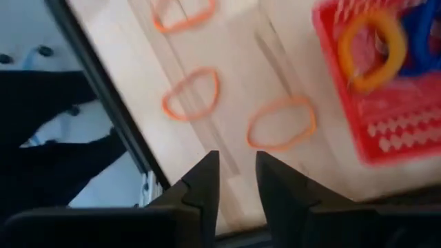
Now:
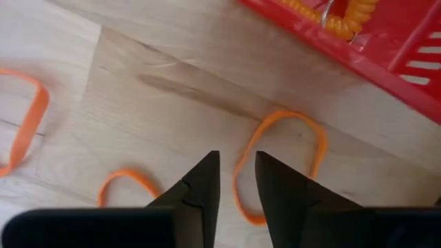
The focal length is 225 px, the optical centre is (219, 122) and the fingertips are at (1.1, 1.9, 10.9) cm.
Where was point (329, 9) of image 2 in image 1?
[363, 71]
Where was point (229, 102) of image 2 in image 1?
[287, 82]
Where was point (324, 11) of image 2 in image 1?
[357, 68]
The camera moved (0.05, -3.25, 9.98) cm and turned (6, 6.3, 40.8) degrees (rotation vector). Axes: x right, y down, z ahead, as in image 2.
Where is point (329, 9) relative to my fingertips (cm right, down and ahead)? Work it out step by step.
Match in image 1: (363, 71)
Lens distortion: small
Corrected for the turn = (363, 71) rotated by (-6, -6.3, -40.8) degrees = (274, 29)
Disparity in x = 274 - 329 = -55 px
Pixels from centre = 274 - 219 = 55 px
Depth = (focal length * move right - pixels from centre * move ahead) / disparity = (225 * 0.05 - 55 * 9.98) / (-55) = (11.25 - 548.9) / (-55) = -537.65 / (-55) = 9.8 cm
Right of the camera = (x - centre x) * depth / focal length = (329 - 219) * 9.8 / 225 = 4.8 cm
Down from the camera = (y - centre y) * depth / focal length = (9 - 122) * 9.8 / 225 = -4.9 cm
Offset = (right, down, depth) - fingertips = (4.8, -4.9, 9.8) - (1.1, 1.9, 10.9) = (3.7, -6.8, -1.1) cm
Would the fingertips close on that exact spot? no
